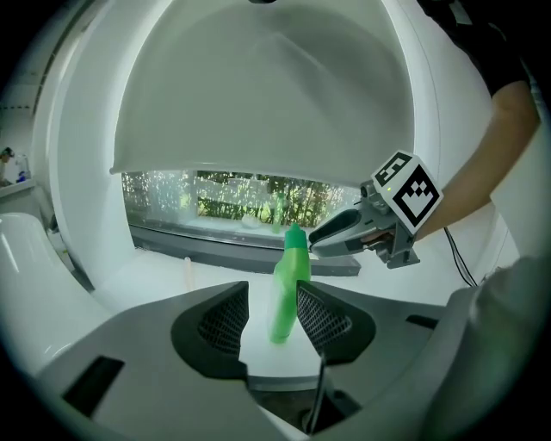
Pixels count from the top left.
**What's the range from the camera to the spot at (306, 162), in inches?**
8.2

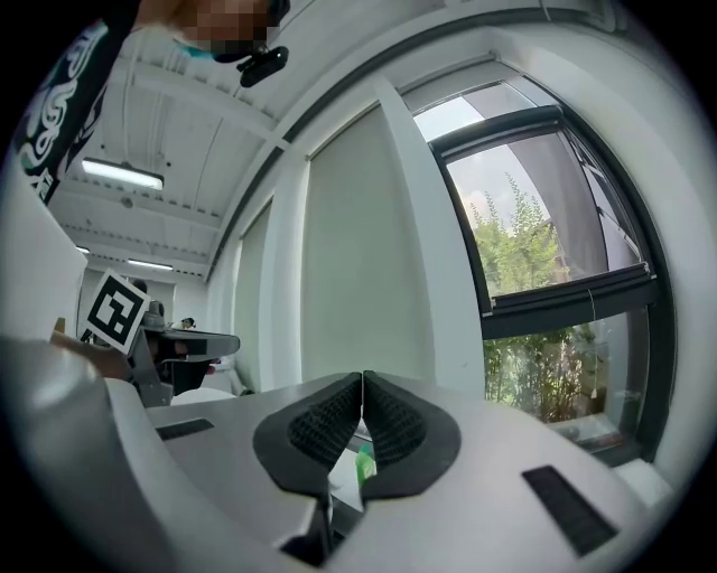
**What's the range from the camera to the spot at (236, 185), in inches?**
71.5

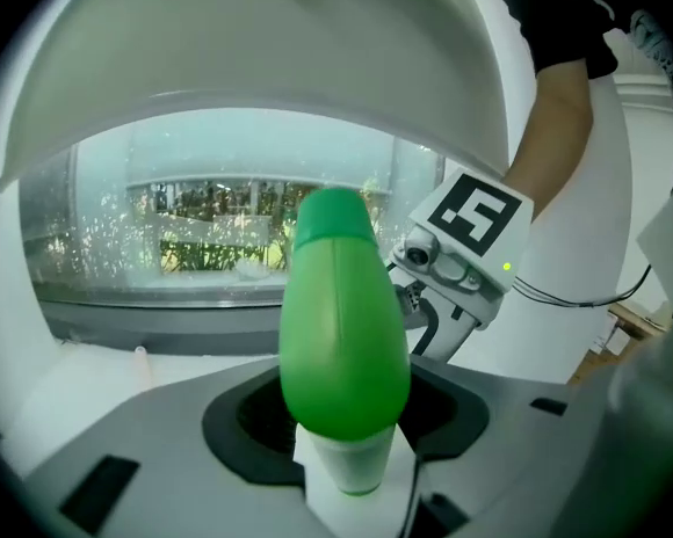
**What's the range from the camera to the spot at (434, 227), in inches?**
4.5

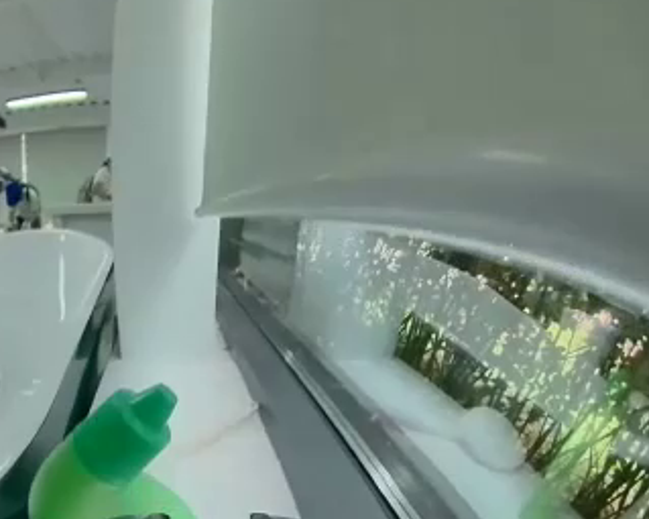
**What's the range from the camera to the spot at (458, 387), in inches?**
23.9

